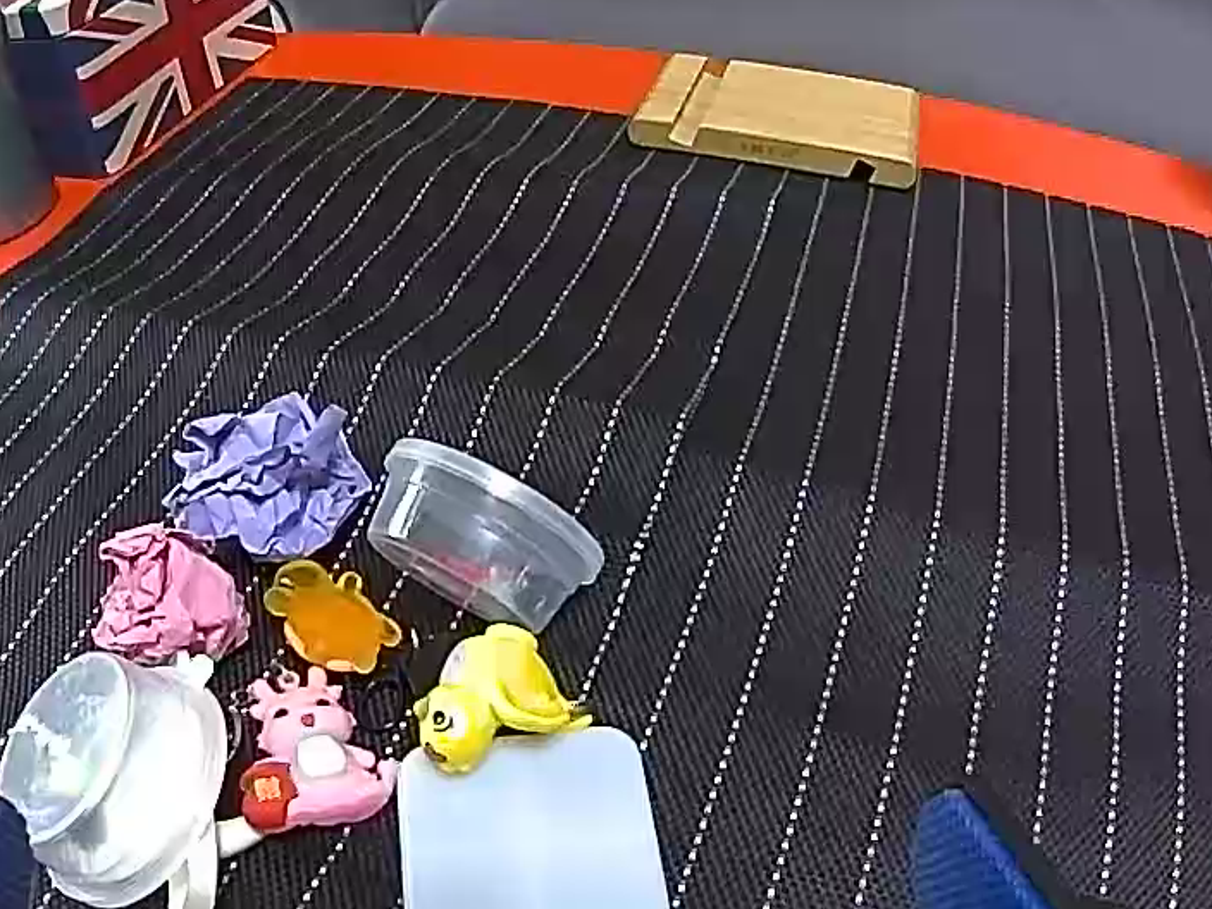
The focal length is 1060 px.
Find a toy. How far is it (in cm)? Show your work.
Pixel: (498, 677)
Opposite edges: (419, 722), (549, 671)
Size in the image = sqrt((549 - 419)**2 + (722 - 671)**2) = 140 px
Physical size ~ 3.2 cm
Distance = focal length * physical size / size in the image = 1060 * 3.2 / 140 = 24.2 cm
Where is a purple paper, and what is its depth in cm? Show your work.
Pixel: (269, 482)
Opposite edges: (246, 412), (286, 559)
Size in the image = sqrt((286 - 246)**2 + (559 - 412)**2) = 152 px
Physical size ~ 4.3 cm
Distance = focal length * physical size / size in the image = 1060 * 4.3 / 152 = 30.0 cm
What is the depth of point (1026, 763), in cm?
23.2
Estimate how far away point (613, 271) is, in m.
0.387
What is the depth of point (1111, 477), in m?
0.292
